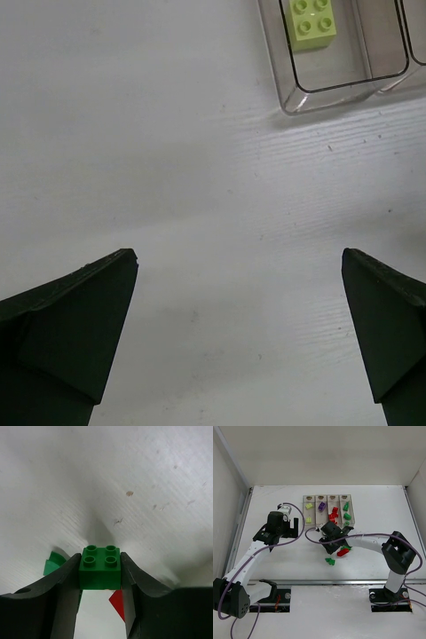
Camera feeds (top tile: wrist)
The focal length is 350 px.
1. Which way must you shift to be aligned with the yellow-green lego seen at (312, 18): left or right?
right
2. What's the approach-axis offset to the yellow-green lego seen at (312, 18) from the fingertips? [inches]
7.9
